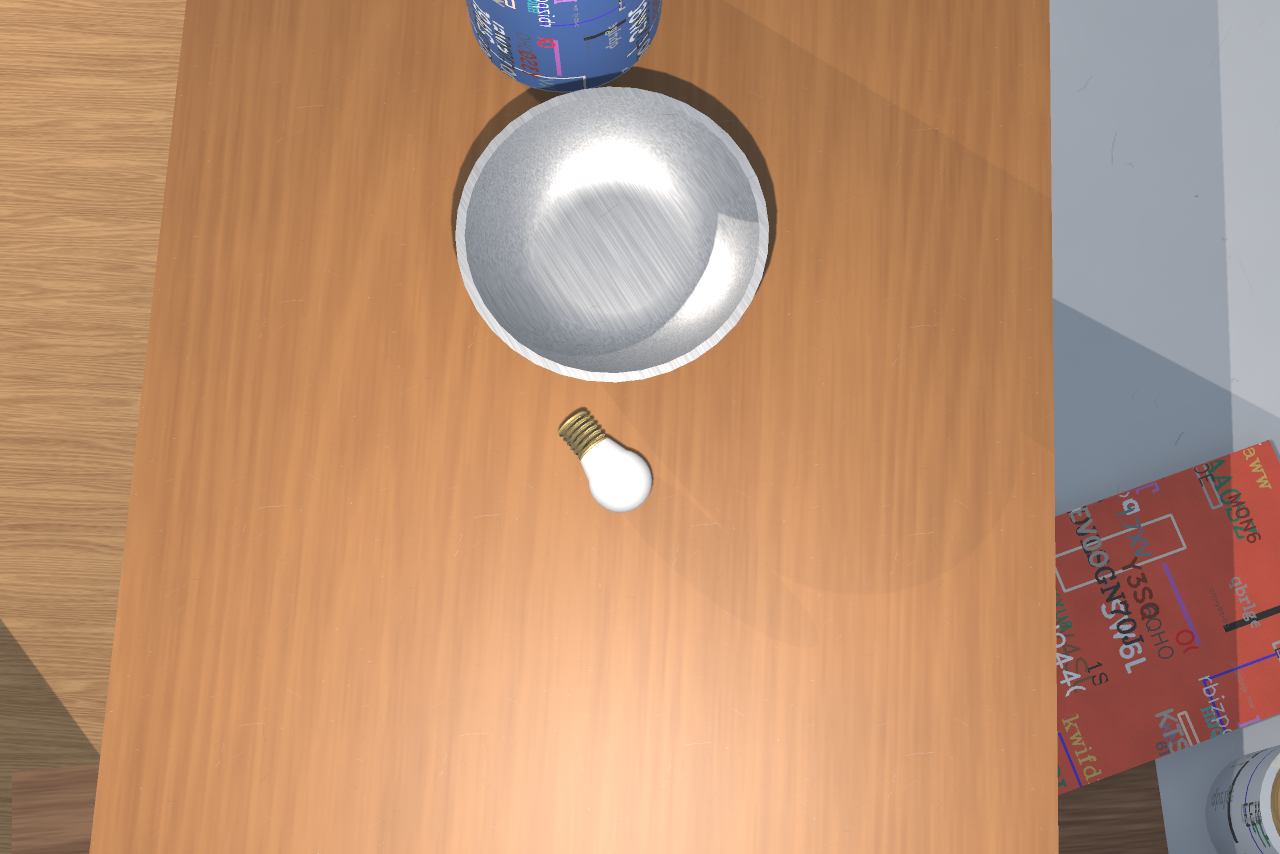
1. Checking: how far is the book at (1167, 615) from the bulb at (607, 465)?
19.5 inches
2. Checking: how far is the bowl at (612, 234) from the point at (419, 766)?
7.2 inches
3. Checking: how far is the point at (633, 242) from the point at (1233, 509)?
19.8 inches
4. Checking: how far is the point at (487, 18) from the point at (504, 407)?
4.9 inches
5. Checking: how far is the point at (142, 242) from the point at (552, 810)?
49.7 inches
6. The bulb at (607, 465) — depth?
23.4 inches
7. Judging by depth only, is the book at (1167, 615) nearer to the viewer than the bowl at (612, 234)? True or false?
false
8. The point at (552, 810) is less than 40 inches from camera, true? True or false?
true
